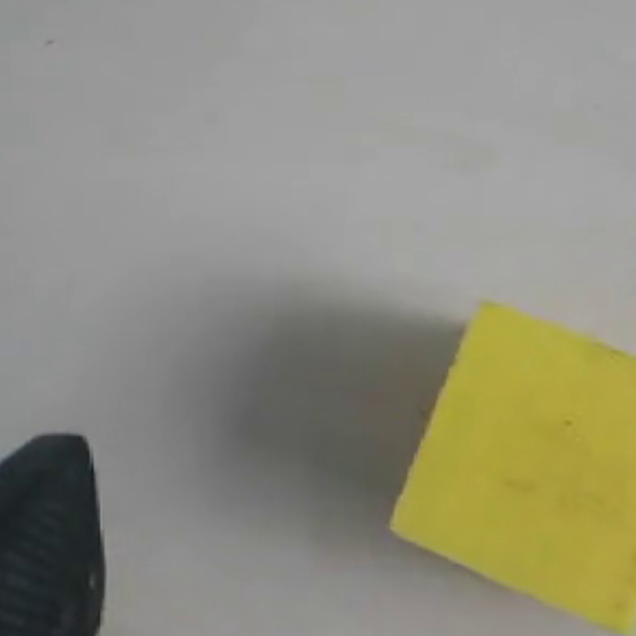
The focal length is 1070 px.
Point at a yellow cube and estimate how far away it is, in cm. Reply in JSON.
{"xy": [547, 478], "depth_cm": 25.1}
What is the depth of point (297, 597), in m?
0.32
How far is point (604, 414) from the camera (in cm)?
25.2
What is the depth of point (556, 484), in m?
0.25
